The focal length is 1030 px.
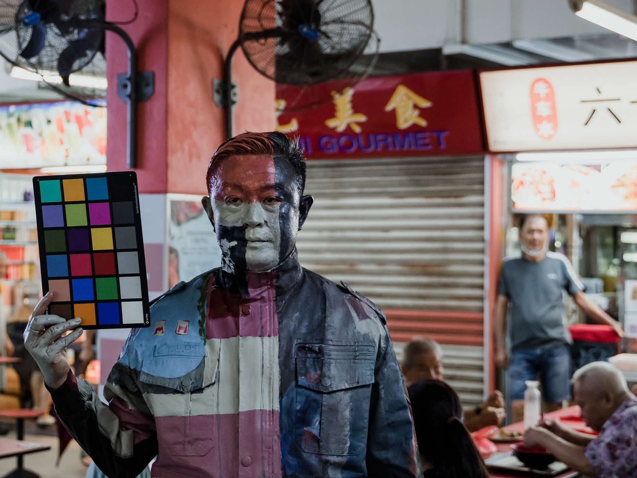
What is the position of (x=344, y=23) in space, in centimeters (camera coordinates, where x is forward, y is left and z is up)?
(514, -13, 107)

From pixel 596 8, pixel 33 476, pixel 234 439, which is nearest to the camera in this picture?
pixel 234 439

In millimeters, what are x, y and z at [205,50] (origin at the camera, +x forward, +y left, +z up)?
(5231, 577, 962)

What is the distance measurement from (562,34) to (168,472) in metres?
7.16

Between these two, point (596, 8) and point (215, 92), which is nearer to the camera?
point (215, 92)

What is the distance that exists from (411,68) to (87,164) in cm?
448

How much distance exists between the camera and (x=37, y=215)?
2062 millimetres

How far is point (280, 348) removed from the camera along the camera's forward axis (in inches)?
80.0

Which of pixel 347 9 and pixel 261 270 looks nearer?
pixel 261 270

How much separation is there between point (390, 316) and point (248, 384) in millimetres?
7050

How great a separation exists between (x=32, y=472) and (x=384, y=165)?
3.94 meters

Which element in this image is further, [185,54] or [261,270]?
[185,54]

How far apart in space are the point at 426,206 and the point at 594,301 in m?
1.71

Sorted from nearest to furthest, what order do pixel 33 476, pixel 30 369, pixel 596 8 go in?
pixel 596 8
pixel 33 476
pixel 30 369

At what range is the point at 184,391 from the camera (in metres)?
2.00

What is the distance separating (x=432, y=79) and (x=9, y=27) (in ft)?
13.7

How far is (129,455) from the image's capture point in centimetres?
209

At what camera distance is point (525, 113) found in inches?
323

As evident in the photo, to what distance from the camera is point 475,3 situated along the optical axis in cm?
883

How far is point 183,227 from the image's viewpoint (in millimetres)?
5076

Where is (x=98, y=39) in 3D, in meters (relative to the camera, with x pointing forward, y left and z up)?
(4.95, 1.07, 0.97)

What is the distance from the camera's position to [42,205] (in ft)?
6.59

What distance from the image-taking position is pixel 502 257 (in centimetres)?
872
